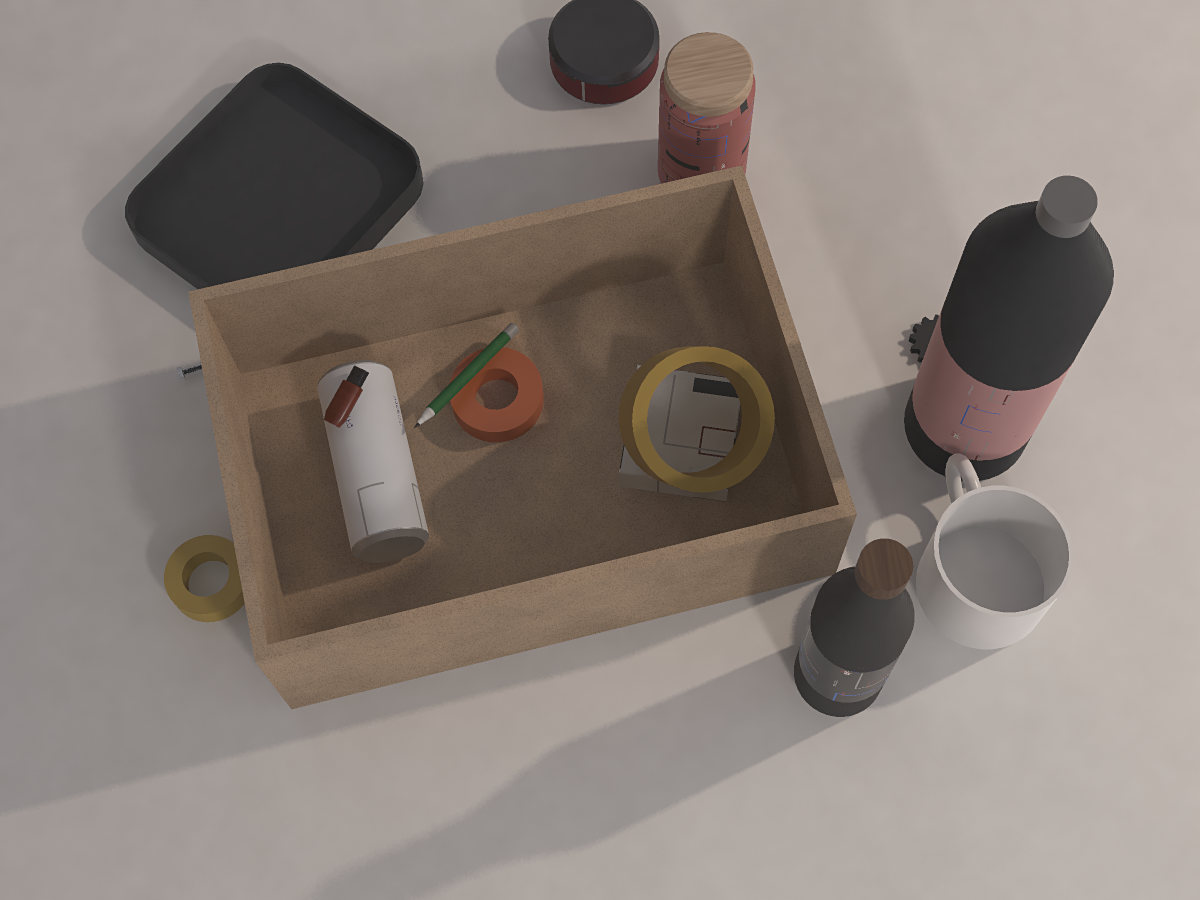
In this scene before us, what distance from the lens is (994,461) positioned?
117.4 centimetres

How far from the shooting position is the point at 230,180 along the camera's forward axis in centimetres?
130.4

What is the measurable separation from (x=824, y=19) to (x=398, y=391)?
454 mm

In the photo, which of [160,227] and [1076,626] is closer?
[1076,626]

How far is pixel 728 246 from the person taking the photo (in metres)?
1.238

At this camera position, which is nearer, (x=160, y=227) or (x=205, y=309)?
(x=205, y=309)

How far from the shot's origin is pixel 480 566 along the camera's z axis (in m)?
1.184

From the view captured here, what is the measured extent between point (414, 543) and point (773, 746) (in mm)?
275

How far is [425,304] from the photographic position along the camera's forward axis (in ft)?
3.988

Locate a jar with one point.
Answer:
(705, 107)

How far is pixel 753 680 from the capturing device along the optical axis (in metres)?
1.154

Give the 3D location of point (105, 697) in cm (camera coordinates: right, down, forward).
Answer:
(-33.3, 16.6, 115.7)

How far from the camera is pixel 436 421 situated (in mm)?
1226

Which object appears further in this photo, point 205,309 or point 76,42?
point 76,42

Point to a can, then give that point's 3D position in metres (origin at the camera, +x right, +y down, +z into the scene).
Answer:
(374,468), at (-0.152, 0.012, 1.156)

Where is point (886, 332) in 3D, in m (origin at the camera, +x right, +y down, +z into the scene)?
(0.208, -0.085, 1.250)

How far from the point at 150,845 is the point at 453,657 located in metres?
0.230

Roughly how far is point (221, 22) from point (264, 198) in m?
0.169

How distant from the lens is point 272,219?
1.291 metres
